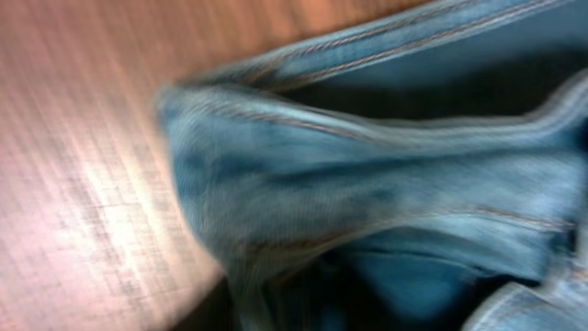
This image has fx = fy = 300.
Estimate depth: the spot at pixel (508, 211). [cm] Round it. Number only.
=> 10
Camera distance of the spot at pixel (278, 200) (cm)? Round it. Number only.
=> 9
need distance the spot at pixel (334, 64) to the spot at pixel (508, 211)
[cm] Round it. Number only.
=> 8
distance camera the spot at pixel (497, 58)
[cm] Round it. Number only.
=> 9
